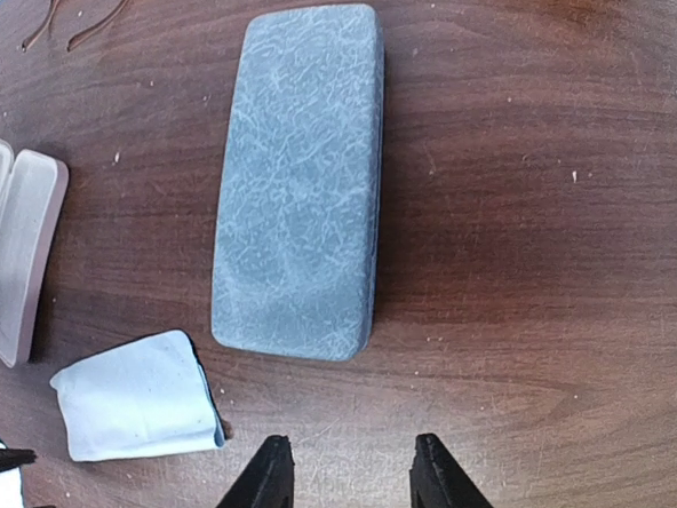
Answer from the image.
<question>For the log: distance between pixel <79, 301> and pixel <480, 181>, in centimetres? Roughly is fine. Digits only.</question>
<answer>25</answer>
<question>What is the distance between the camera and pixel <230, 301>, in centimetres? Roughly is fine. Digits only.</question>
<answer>16</answer>
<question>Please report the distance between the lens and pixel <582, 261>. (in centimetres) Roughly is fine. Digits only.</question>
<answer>16</answer>
